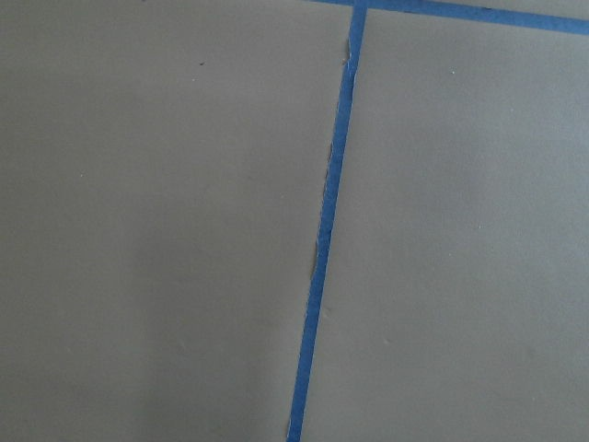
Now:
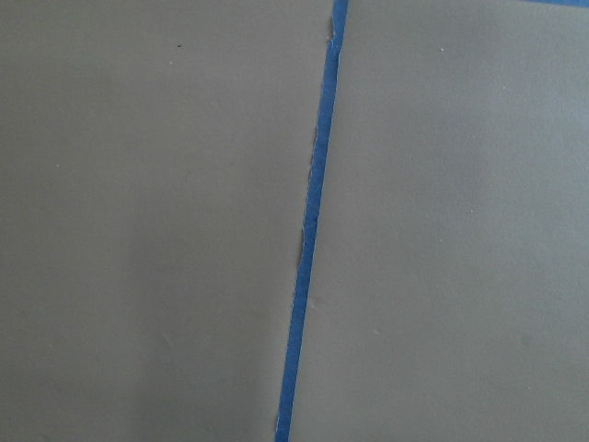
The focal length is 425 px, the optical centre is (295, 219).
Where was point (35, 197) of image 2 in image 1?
[58, 206]
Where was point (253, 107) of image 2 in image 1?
[271, 123]
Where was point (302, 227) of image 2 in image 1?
[316, 240]
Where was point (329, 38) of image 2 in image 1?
[346, 59]
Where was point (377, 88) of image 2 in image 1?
[391, 108]
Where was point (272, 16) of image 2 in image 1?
[291, 37]
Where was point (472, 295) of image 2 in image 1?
[479, 307]
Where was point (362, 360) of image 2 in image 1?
[372, 369]
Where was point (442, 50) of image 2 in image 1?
[453, 73]
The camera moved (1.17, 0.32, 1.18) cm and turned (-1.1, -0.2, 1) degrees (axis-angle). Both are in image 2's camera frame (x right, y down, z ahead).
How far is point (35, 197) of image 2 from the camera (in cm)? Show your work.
In image 1: (58, 206)
Lens distortion: small
With the camera's turn undone = (58, 206) rotated by (1.1, 0.2, -1) degrees = (60, 202)
Parallax in x = 60 - 35 = 25 px
Pixels from centre = 60 - 295 = -235 px
Depth = (focal length * move right - pixels from centre * move ahead) / parallax = (425 * 1.17 - (-235) * 1.18) / 25 = (497.25 - (-277.3)) / 25 = 774.55 / 25 = 31.0 cm
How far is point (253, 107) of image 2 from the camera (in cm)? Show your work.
In image 1: (271, 123)
Lens distortion: small
With the camera's turn undone = (271, 123) rotated by (1.1, 0.2, -1) degrees = (271, 115)
Parallax in x = 271 - 253 = 18 px
Pixels from centre = 271 - 295 = -24 px
Depth = (focal length * move right - pixels from centre * move ahead) / parallax = (425 * 1.17 - (-24) * 1.18) / 18 = (497.25 - (-28.32)) / 18 = 525.57 / 18 = 29.2 cm
